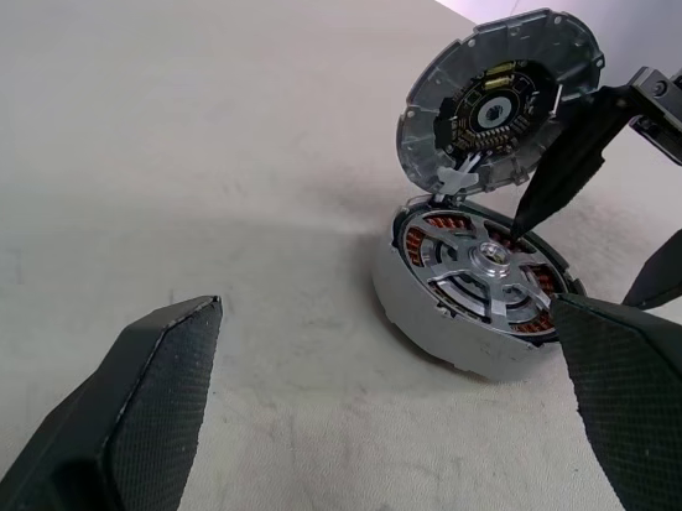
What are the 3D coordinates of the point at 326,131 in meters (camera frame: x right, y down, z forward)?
(-0.009, -0.081, 0.323)

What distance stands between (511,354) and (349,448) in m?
0.071

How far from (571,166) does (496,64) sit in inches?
2.39

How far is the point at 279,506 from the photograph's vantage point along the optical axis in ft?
0.463

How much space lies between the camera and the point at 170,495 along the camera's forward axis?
0.073 metres

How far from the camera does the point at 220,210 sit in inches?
9.22

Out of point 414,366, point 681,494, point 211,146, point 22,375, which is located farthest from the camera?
point 211,146

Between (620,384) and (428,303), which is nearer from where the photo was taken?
(620,384)

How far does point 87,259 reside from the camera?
0.189 meters

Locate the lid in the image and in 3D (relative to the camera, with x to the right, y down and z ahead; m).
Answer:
(499,92), at (0.062, -0.064, 0.192)

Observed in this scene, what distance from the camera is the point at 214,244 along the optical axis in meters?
0.216

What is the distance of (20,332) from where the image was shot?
0.158 metres

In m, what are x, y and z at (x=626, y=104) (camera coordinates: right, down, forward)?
(0.120, -0.063, 0.206)

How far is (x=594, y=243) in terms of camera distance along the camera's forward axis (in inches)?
12.65

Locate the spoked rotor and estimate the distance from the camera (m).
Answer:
(489, 266), 0.214 m

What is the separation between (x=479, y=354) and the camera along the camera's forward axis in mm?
189

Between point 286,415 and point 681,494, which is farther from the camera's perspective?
point 286,415

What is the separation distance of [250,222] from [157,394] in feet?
0.556

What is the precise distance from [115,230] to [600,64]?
8.04 inches
